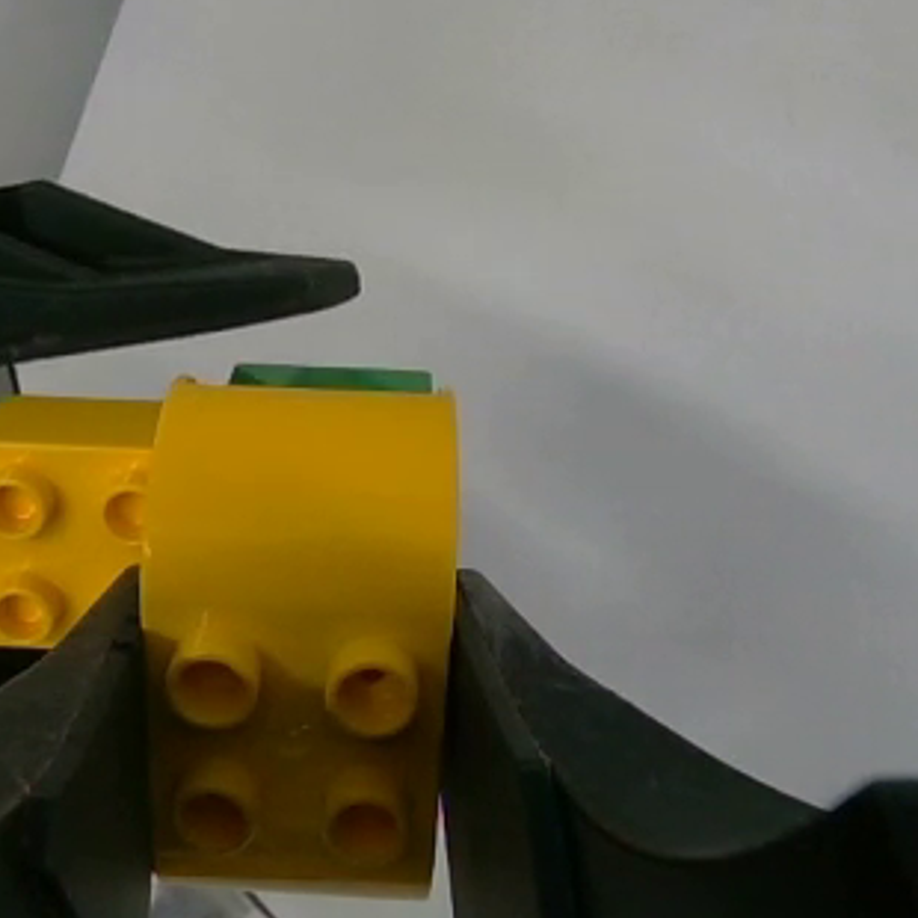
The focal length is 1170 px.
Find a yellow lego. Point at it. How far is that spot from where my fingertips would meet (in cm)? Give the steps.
Where the fingertips would meet: pixel (301, 594), depth ~ 14.9 cm
Yellow lego: pixel (306, 504), depth ~ 12.0 cm
Forward = object depth - fingertip depth = 12.0 - 14.9 = -2.9 cm
Right of the fingertips ~ 0.1 cm
Down from the fingertips ~ -1.4 cm
Total distance = sqrt(forward**2 + right**2 + down**2) = sqrt((-2.9)**2 + 0.1**2 + (-1.4)**2) = 3.2 cm
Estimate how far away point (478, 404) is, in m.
0.484
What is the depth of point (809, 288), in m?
0.396
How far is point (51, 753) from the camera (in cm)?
8.6
